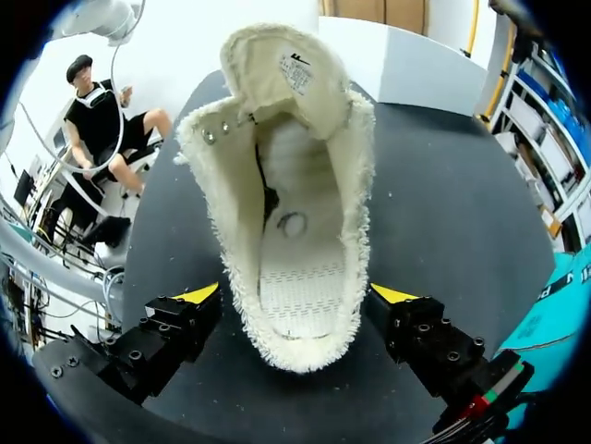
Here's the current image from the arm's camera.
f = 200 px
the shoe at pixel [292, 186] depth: 17.1cm.
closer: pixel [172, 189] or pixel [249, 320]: Pixel [249, 320].
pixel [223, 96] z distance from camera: 31.2cm.
